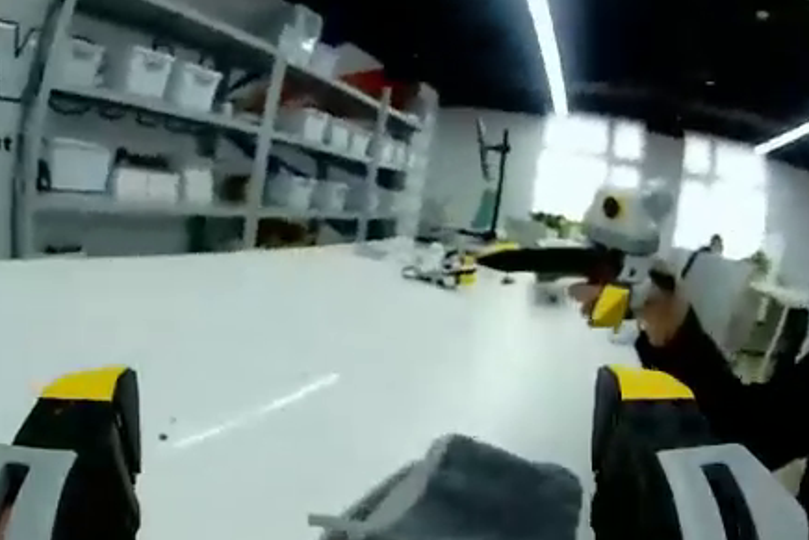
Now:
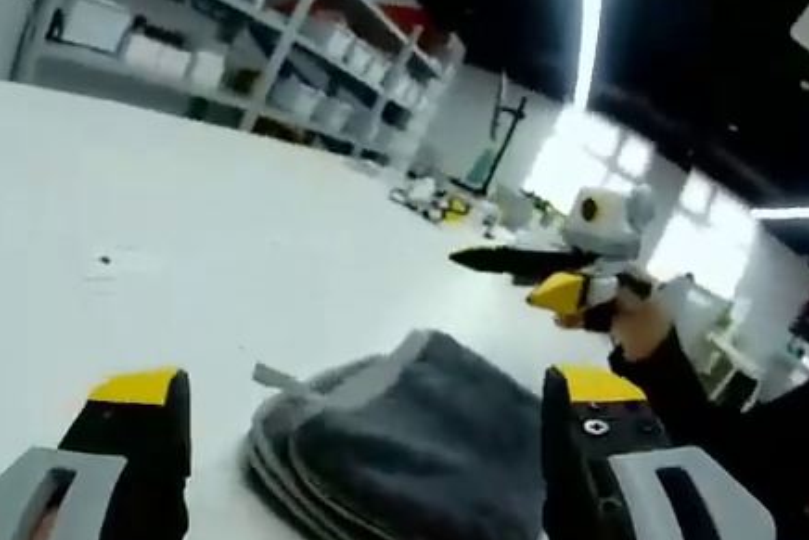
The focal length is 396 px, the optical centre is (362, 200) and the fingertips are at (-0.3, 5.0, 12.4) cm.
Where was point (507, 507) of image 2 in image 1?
out of view
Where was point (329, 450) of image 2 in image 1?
out of view
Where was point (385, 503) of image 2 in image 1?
out of view
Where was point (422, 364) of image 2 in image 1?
[445, 469]
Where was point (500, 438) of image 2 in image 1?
[522, 518]
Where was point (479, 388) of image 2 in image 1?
[498, 478]
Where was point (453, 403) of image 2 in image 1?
[478, 496]
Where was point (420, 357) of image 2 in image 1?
[442, 463]
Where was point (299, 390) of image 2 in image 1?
[347, 528]
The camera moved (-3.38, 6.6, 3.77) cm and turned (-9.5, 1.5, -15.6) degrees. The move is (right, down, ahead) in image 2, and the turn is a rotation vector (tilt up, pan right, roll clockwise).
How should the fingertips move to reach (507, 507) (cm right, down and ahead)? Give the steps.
In image 1: out of view, so can't triangulate
Depth by eye ~ 13.8 cm
Right of the camera ~ 7.0 cm
Down from the camera ~ 14.8 cm
Offset = (right, down, depth) - fingertips = (7.0, 14.8, 13.8) - (-0.3, 5.0, 12.4) = (7.3, 9.8, 1.4) cm
Would closing now pinch that exact spot? no
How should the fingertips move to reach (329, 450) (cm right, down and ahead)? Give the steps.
In image 1: out of view, so can't triangulate
Depth by eye ~ 15.3 cm
Right of the camera ~ -1.5 cm
Down from the camera ~ 11.3 cm
Offset = (right, down, depth) - fingertips = (-1.5, 11.3, 15.3) - (-0.3, 5.0, 12.4) = (-1.2, 6.3, 2.9) cm
Would closing now pinch that exact spot? no
